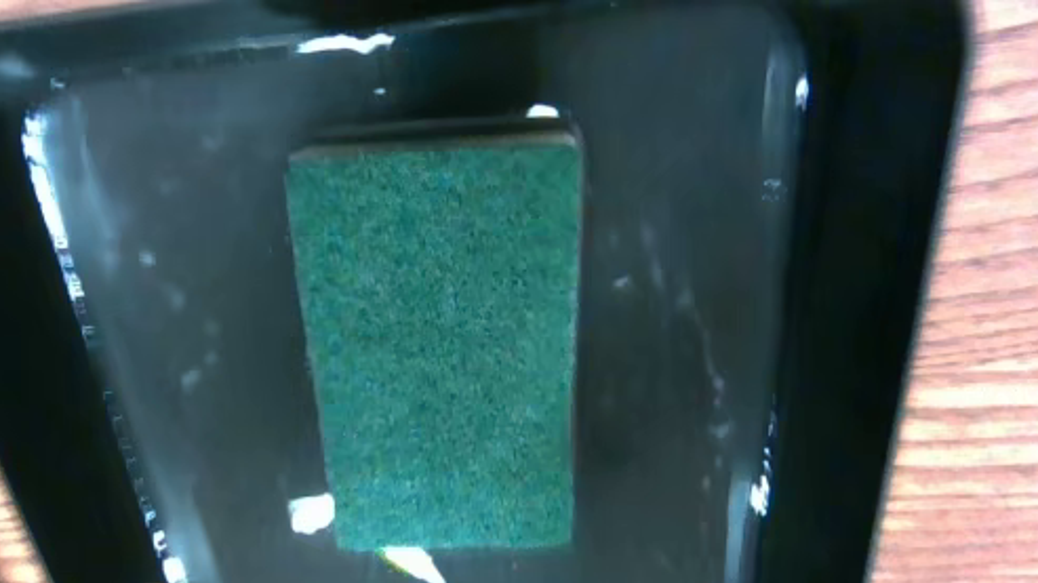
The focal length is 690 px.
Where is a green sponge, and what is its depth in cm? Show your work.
Pixel: (432, 224)
Edges: (310, 355), (573, 338)
Span in the image = sqrt((573 - 310)^2 + (355 - 338)^2) = 264 px
True span: about 5.3 cm
Distance from the camera = focal length * true span / span in the image = 690 * 5.3 / 264 = 13.9 cm
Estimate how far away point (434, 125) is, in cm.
14.9
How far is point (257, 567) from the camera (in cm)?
20.4
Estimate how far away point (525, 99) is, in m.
0.146
